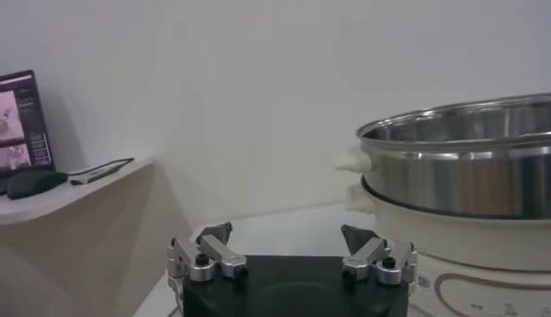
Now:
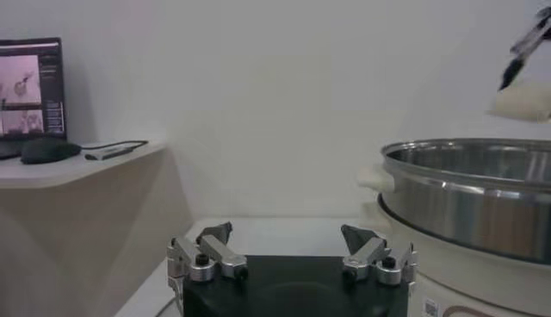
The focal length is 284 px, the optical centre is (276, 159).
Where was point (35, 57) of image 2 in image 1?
[11, 92]
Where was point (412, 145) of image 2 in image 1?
[388, 121]
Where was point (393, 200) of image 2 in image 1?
[373, 179]
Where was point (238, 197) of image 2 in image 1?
[234, 200]
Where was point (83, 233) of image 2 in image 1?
[89, 258]
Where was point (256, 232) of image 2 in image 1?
[255, 232]
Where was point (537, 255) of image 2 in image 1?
[516, 211]
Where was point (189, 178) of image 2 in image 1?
[183, 189]
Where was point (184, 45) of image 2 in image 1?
[156, 57]
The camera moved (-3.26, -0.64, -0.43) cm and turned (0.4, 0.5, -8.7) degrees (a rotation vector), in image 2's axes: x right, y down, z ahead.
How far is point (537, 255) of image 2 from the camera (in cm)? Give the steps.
Match in image 1: (516, 211)
Lens distortion: small
Without the rotation = (516, 211) rotated by (-0.4, -0.5, 8.7) degrees = (502, 248)
Disparity in x = 502 − 537 = -35 px
Pixels from centre = 502 − 276 = 226 px
Depth = (focal length × move right − pixels from centre × move ahead) ÷ disparity = (284 × (-3.26) − 226 × (-0.43)) ÷ (-35) = (-925.84 − (-97.18)) ÷ (-35) = -828.66 ÷ (-35) = 23.7 cm
